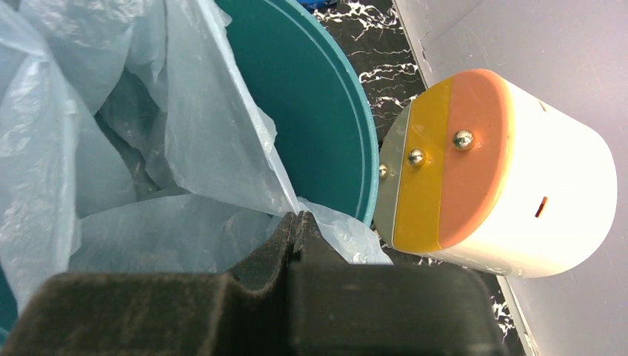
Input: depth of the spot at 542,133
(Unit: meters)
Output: 0.318
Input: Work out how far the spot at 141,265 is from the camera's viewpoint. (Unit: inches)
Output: 8.5
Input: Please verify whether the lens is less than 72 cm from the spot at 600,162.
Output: Yep.
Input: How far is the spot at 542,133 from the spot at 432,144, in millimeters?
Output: 112
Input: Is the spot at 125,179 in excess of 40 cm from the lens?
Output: Nope.
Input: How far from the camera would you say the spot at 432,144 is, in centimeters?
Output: 39.4
